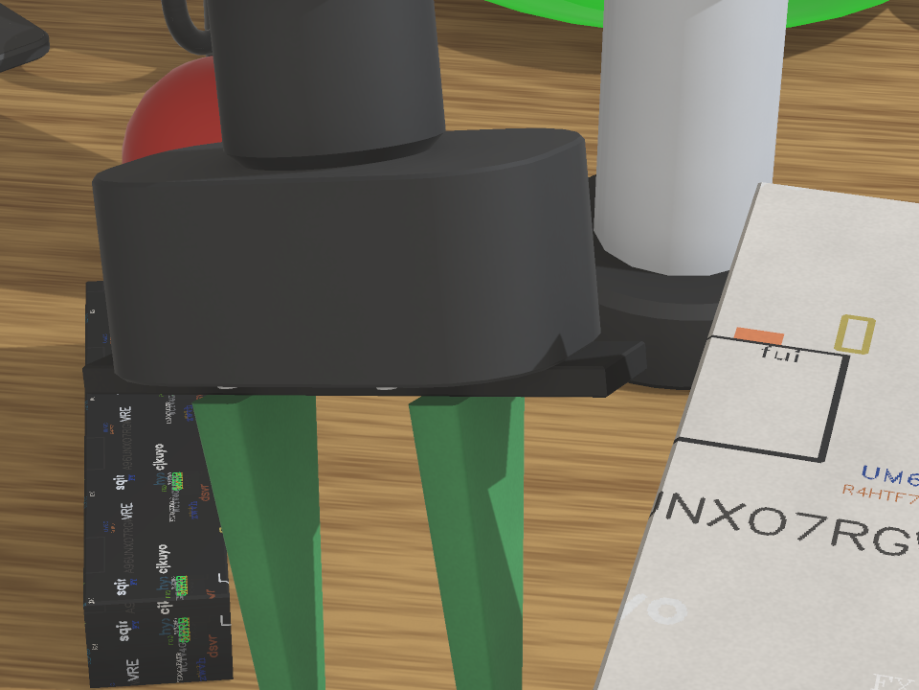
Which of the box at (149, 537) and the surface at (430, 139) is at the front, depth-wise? The surface at (430, 139).
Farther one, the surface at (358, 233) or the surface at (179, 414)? The surface at (179, 414).
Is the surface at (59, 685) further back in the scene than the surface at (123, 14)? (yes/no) No.
